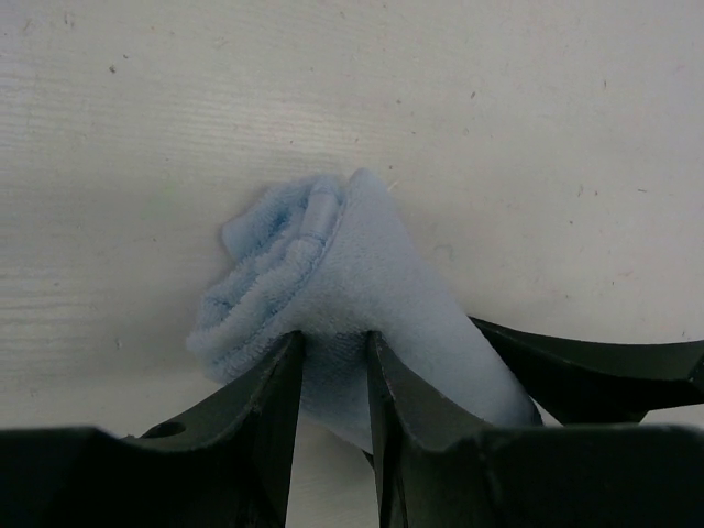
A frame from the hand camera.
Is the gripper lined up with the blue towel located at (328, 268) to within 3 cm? yes
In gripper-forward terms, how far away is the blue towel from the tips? About 1.7 cm along the axis.
